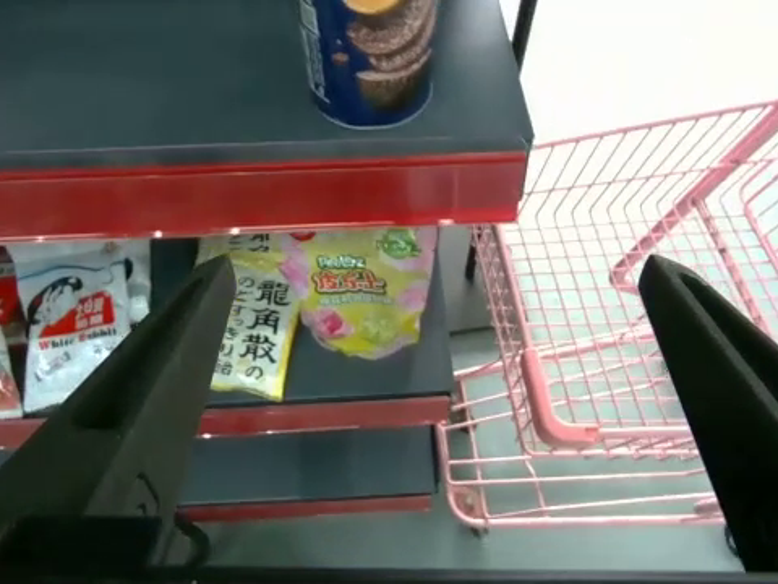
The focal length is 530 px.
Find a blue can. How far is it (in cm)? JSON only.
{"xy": [365, 34], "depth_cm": 22.1}
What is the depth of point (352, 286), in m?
0.564
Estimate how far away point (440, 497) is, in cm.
104.6
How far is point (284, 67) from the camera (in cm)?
29.4
